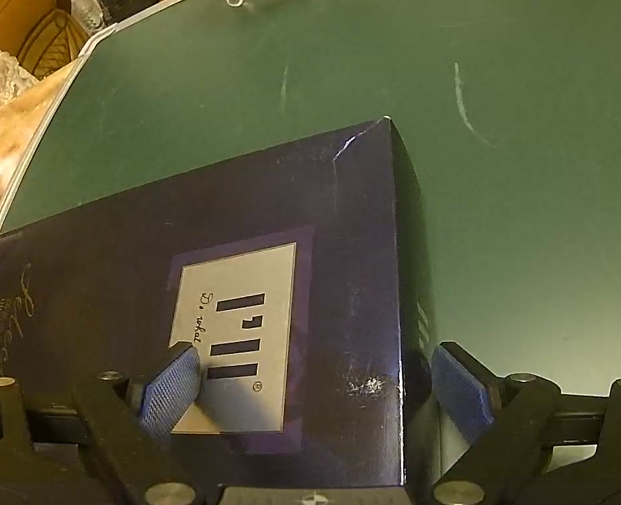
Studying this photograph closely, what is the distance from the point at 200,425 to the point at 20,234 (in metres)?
0.181

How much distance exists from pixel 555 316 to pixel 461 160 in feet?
0.290

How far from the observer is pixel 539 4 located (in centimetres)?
25.8

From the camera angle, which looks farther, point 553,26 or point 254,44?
point 254,44

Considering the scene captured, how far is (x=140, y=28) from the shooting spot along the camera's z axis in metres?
0.485

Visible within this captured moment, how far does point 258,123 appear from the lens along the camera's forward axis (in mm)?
296

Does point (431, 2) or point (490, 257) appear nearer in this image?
point (490, 257)

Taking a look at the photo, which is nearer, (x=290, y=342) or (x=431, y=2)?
(x=290, y=342)

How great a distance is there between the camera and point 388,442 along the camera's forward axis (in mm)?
121

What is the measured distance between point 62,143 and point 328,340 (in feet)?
1.212

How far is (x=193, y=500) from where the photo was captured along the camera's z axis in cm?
5.7

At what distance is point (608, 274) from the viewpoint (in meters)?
0.165

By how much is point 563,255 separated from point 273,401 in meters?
0.123

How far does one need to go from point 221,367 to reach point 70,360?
0.070 m

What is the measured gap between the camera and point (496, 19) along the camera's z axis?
26.4cm

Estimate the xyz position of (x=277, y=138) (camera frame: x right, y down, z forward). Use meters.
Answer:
(-0.019, -0.065, 0.281)

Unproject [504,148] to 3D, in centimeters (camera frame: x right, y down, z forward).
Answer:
(9.0, -4.8, 21.4)

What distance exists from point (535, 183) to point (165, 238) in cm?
15.8

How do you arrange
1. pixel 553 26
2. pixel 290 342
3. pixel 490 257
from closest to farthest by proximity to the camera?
pixel 290 342 → pixel 490 257 → pixel 553 26

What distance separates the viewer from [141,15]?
0.512 meters

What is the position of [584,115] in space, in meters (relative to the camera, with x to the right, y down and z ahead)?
(0.131, -0.064, 0.204)

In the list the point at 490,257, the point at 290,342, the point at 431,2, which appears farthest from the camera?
the point at 431,2

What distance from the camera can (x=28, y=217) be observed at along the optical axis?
1.190ft
